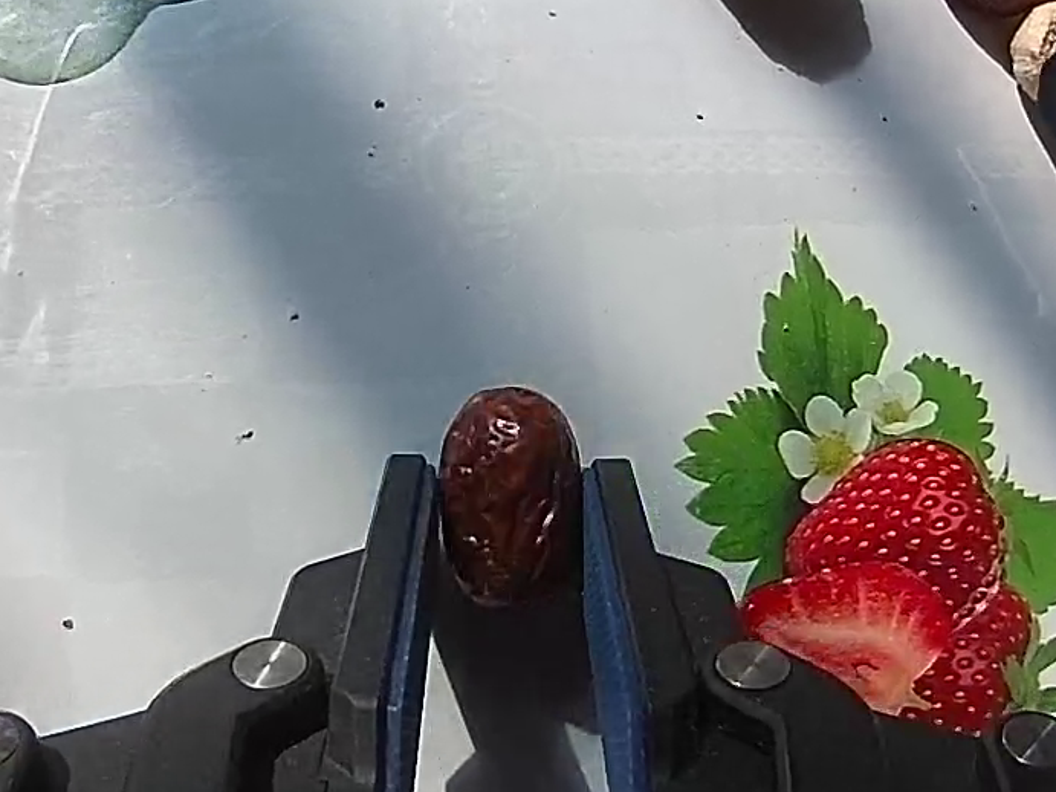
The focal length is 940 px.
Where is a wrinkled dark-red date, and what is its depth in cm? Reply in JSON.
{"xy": [509, 465], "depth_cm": 11.5}
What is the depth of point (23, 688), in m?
0.116
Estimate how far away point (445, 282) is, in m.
0.144
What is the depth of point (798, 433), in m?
0.142
